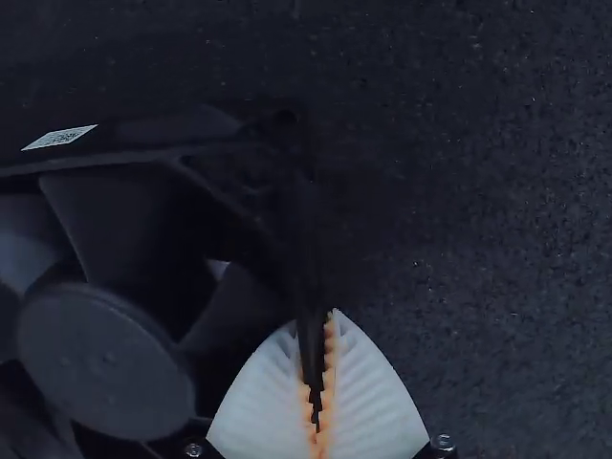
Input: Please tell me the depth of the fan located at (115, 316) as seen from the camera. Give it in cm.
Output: Approximately 9.0 centimetres.
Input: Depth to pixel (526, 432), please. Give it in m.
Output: Approximately 0.132 metres.
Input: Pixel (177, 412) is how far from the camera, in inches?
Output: Approximately 3.9 inches.
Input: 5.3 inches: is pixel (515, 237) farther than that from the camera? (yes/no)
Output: No.
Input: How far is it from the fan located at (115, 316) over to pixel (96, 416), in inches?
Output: Approximately 1.3 inches.
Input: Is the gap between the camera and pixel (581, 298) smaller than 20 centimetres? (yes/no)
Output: Yes.
